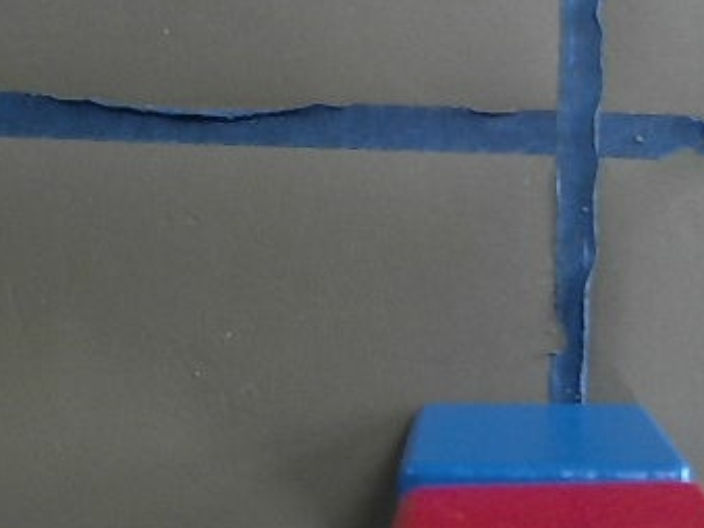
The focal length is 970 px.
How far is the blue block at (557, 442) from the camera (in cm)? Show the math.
Physical span ~ 4.8 cm
Edges: (408, 448), (668, 439)
Span in the image = sqrt((668 - 408)**2 + (448 - 439)**2) = 260 px
Distance from the camera = focal length * physical span / span in the image = 970 * 4.8 / 260 = 17.9 cm
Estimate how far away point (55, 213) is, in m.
0.21
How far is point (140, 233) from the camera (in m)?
0.21
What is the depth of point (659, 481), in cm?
15.8
